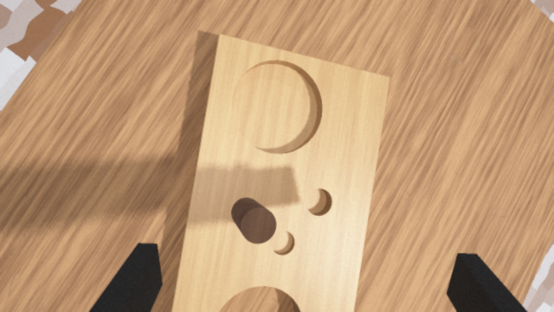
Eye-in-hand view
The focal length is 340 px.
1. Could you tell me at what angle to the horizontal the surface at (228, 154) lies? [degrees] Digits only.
0
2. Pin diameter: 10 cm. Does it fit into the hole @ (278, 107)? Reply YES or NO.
NO
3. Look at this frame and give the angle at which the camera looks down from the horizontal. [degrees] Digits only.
76
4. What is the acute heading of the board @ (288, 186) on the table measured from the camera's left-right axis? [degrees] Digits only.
80
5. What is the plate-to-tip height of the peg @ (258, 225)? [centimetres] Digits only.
3
